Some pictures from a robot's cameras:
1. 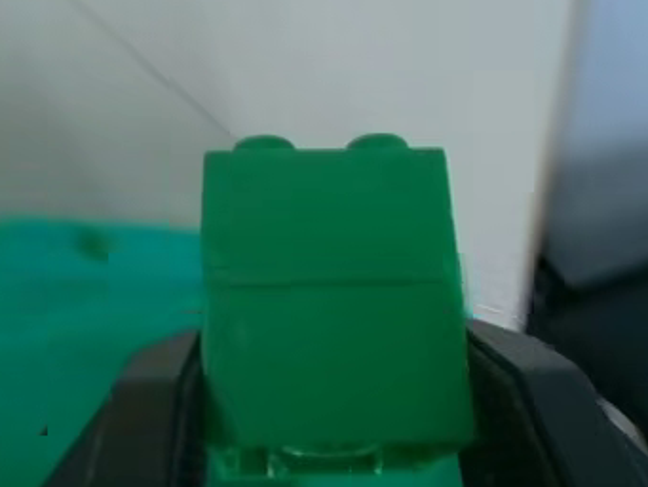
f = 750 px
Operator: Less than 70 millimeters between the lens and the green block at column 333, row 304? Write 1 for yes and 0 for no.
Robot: 0
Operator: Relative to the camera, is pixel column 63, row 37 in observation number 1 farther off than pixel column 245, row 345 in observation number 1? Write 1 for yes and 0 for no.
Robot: 1
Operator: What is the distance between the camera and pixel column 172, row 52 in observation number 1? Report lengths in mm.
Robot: 299 millimeters
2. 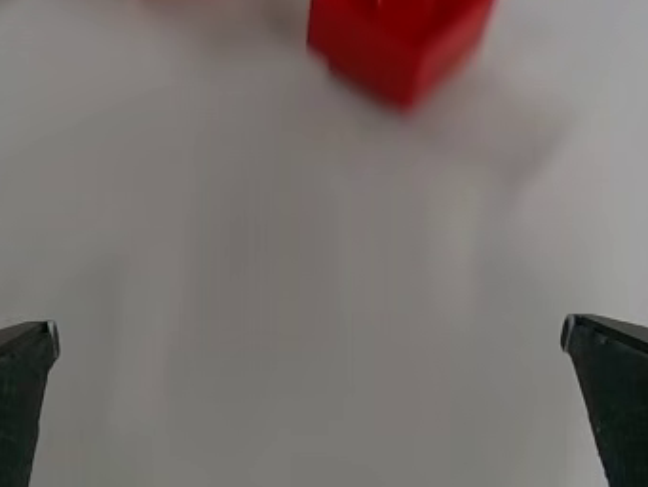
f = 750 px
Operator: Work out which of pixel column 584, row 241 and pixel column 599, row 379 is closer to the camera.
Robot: pixel column 599, row 379
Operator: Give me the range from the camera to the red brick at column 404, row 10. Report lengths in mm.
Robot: 187 millimeters
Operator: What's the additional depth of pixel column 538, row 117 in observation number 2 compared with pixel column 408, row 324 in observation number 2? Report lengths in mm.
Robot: 37 millimeters
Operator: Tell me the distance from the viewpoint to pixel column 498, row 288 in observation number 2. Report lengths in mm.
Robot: 173 millimeters
